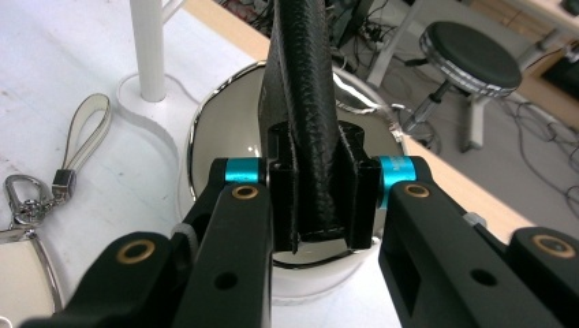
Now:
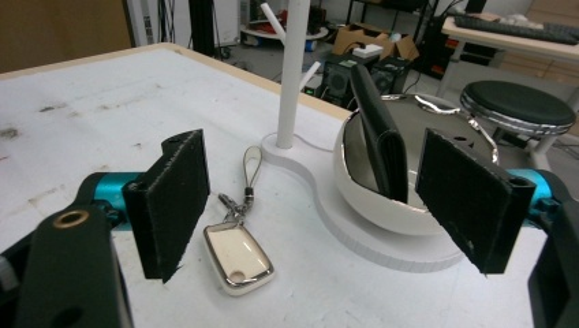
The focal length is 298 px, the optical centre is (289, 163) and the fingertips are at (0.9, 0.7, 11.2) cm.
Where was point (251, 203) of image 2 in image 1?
[66, 193]
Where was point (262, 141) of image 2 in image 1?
[121, 84]
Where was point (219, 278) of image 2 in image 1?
out of view
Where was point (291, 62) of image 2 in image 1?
out of view
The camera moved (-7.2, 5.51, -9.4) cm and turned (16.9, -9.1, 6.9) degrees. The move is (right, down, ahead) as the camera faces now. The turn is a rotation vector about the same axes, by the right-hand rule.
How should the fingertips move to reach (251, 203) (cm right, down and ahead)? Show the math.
In image 1: (66, 193)
Lens distortion: small
With the camera's turn undone = (66, 193) rotated by (-16.9, 9.1, -6.9) degrees = (128, 304)
Disparity in x = 128 - 251 = -123 px
Pixels from centre = 128 - 289 = -161 px
Depth = (focal length * move right - pixels from centre * move ahead) / disparity = (298 * (-7.2) - (-161) * (-9.4)) / (-123) = (-2145.6 - 1513.4) / (-123) = -3659 / (-123) = 29.7 cm
Right of the camera = (x - centre x) * depth / focal length = (251 - 289) * 29.7 / 298 = -3.8 cm
Down from the camera = (y - centre y) * depth / focal length = (203 - 163) * 29.7 / 298 = 4.0 cm
Offset = (right, down, depth) - fingertips = (-3.8, 4.0, 29.7) - (0.9, 0.7, 11.2) = (-4.7, 3.3, 18.5) cm
Between the fingers? no
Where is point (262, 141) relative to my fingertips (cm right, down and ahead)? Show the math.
In image 1: (121, 84)
Lens distortion: small
With the camera's turn undone = (121, 84) rotated by (-16.9, 9.1, -6.9) degrees = (179, 192)
Disparity in x = 179 - 262 = -83 px
Pixels from centre = 179 - 289 = -110 px
Depth = (focal length * move right - pixels from centre * move ahead) / disparity = (298 * (-7.2) - (-110) * (-9.4)) / (-83) = (-2145.6 - 1034) / (-83) = -3179.6 / (-83) = 38.3 cm
Right of the camera = (x - centre x) * depth / focal length = (262 - 289) * 38.3 / 298 = -3.5 cm
Down from the camera = (y - centre y) * depth / focal length = (141 - 163) * 38.3 / 298 = -2.8 cm
Offset = (right, down, depth) - fingertips = (-3.5, -2.8, 38.3) - (0.9, 0.7, 11.2) = (-4.4, -3.5, 27.1) cm
Between the fingers? no
